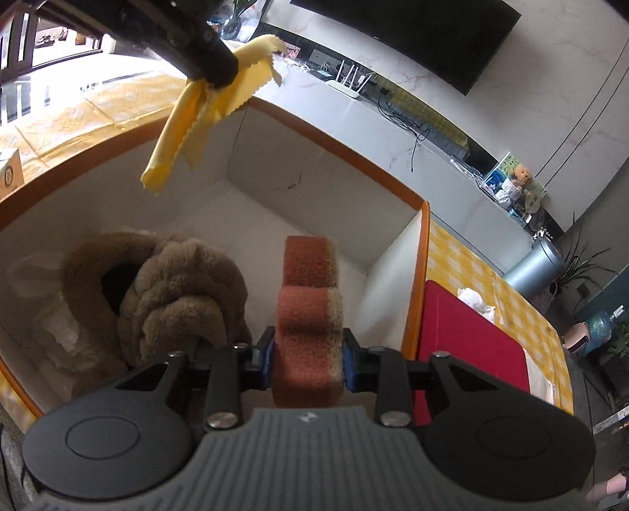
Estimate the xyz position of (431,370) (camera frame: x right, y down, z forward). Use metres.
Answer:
(0.038, 0.033, 0.081)

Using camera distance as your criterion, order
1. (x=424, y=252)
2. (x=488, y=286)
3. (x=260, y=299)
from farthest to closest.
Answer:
(x=488, y=286)
(x=260, y=299)
(x=424, y=252)

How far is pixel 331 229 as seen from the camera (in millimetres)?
310

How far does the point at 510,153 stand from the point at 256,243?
72.13 inches

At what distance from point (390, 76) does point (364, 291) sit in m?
1.687

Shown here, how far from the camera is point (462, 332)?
0.481 feet

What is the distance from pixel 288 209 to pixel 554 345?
2.100 ft

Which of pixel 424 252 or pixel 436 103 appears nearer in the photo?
pixel 424 252

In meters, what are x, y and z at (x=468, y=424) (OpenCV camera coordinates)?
(0.034, 0.034, 0.050)

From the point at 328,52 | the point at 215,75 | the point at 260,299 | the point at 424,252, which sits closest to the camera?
the point at 215,75

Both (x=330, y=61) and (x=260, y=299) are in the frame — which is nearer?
(x=260, y=299)

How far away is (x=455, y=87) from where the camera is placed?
1.261m

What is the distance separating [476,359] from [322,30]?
196.7 centimetres

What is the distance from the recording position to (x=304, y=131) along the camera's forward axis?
0.259 metres

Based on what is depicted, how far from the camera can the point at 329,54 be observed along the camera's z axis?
4.912 ft

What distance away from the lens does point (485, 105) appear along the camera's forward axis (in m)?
1.316

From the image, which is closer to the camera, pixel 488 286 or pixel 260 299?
pixel 260 299

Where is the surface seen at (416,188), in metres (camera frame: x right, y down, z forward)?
(0.605, -0.431, 1.556)

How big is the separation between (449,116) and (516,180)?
55.6cm

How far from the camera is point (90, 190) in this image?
14.7 cm

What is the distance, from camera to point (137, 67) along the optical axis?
141.3cm

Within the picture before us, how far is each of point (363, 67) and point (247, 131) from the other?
1.644 m

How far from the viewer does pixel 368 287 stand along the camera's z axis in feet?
0.923
